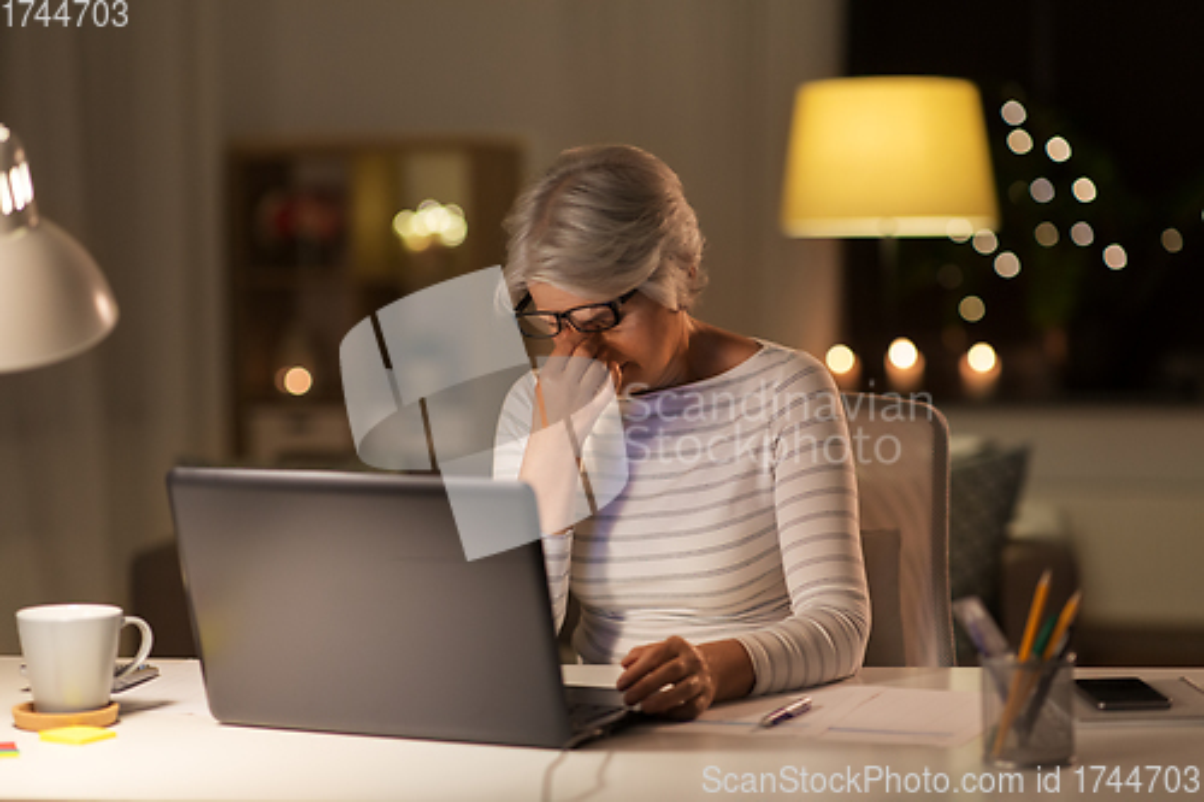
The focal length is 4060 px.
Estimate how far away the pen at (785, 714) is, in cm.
378.7
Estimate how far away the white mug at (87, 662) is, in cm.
379.6
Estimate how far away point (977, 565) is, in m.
6.54
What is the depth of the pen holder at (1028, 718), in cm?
363.0
